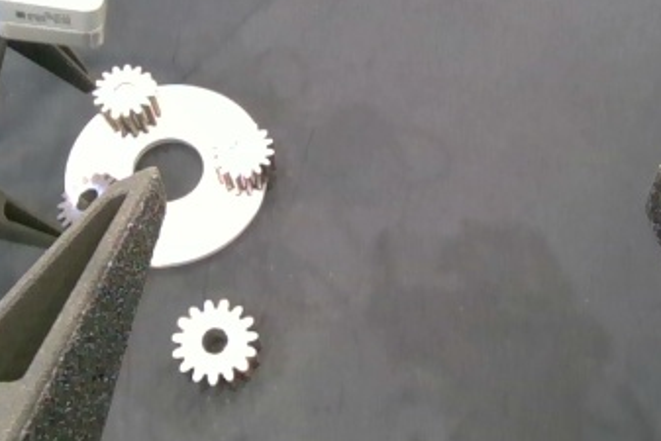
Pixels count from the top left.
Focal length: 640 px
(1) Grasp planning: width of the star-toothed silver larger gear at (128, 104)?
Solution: Looks like 3.8 centimetres.
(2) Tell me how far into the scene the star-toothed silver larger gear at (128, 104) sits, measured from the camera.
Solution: Its depth is about 42.5 centimetres.
